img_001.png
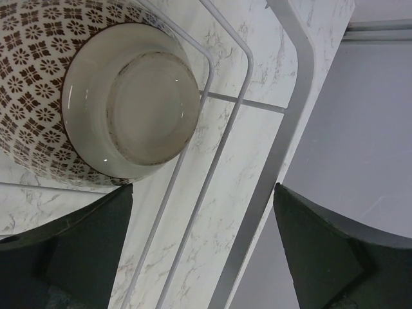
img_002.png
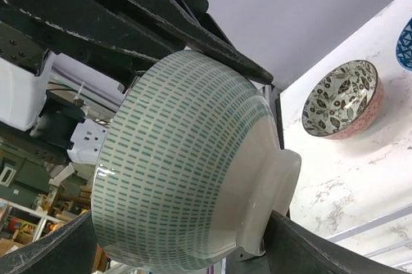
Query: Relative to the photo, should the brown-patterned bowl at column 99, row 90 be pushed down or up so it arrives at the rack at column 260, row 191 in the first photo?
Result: down
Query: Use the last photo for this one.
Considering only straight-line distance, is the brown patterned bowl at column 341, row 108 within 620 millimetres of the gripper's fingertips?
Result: Yes.
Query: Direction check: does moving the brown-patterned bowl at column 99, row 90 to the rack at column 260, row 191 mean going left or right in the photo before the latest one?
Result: right
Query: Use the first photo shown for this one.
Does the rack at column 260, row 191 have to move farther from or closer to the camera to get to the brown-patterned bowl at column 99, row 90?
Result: closer
